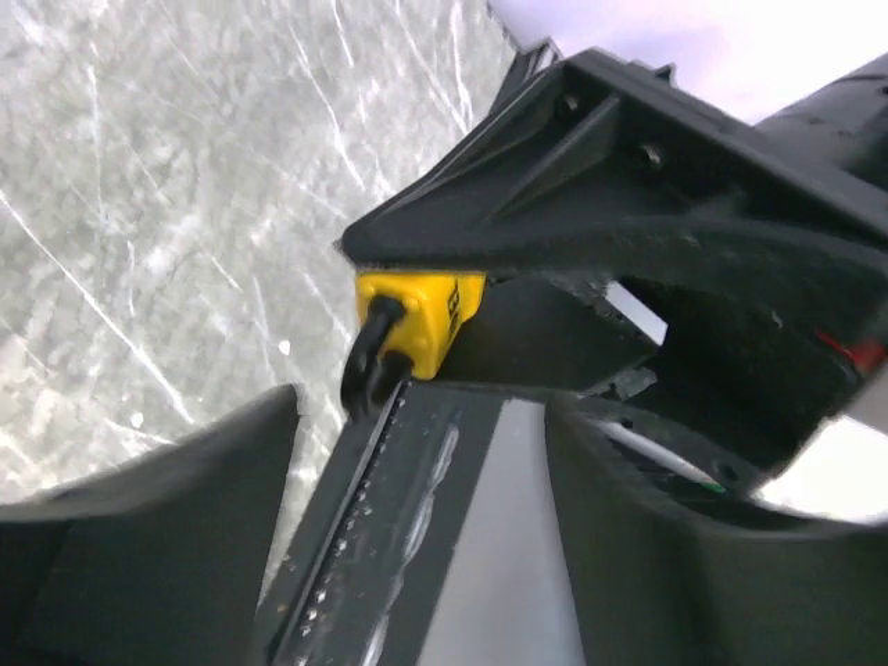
How far are the fingers' ends from the yellow padlock? A rough figure will do. Spell it out.
One inch
